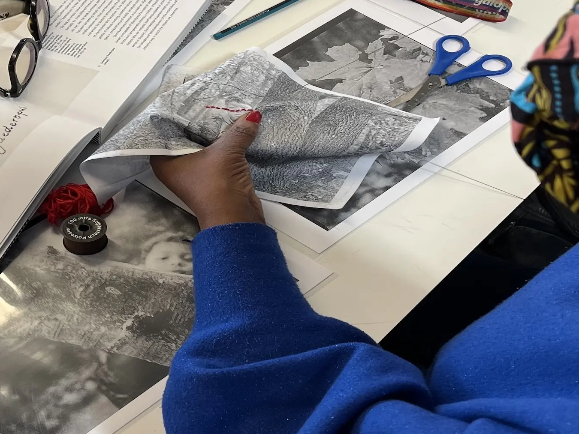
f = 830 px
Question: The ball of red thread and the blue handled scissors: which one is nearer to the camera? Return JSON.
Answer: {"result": "ball of red thread"}

